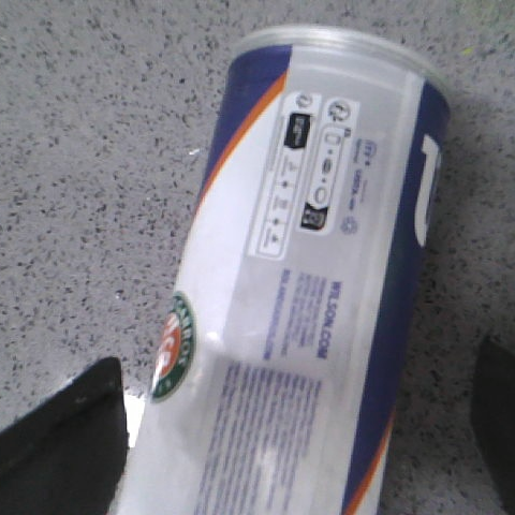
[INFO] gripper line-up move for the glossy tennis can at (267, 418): left 0.009 metres, then down 0.017 metres
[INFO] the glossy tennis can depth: 0.134 metres
